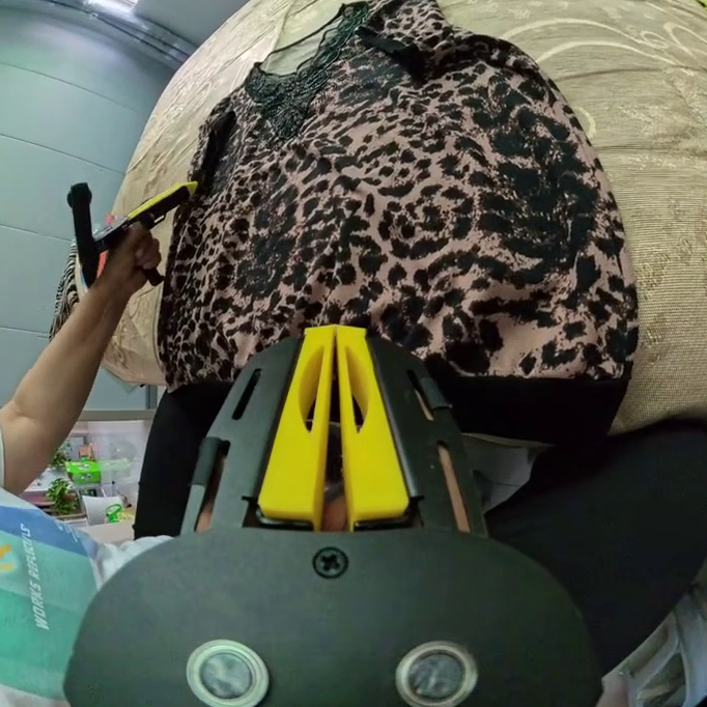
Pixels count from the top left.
Of the pair pixel (441, 191) and pixel (289, 265), the one farther out is pixel (289, 265).
The 3D distance between pixel (376, 205) and pixel (562, 198) comes to 18.3 cm.
Pixel (376, 205) lies at roughly 28.4 cm from the camera.
